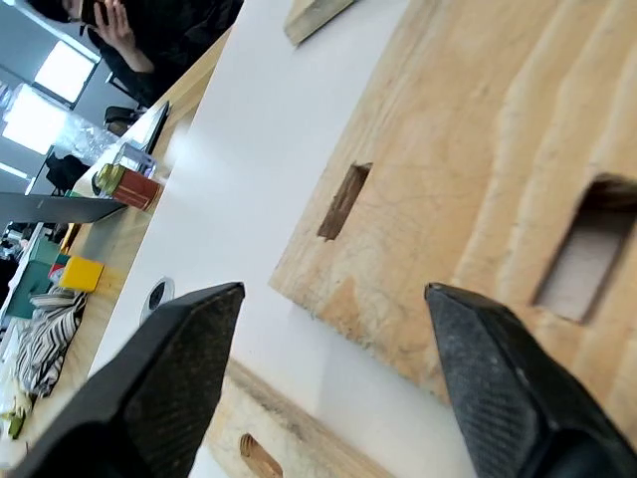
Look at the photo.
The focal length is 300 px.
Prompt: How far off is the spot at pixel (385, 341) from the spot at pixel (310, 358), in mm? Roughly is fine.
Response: 42 mm

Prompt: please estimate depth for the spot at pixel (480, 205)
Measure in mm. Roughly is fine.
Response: 100 mm

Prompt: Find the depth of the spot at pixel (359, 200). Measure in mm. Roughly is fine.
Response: 133 mm

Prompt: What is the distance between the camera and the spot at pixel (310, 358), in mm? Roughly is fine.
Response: 132 mm

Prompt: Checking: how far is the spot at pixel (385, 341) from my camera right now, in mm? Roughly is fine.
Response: 104 mm

